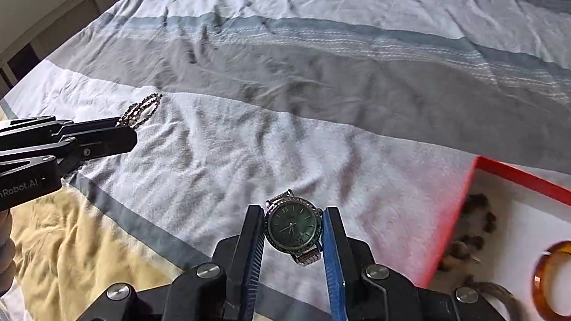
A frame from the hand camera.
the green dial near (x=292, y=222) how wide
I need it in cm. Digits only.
1.8
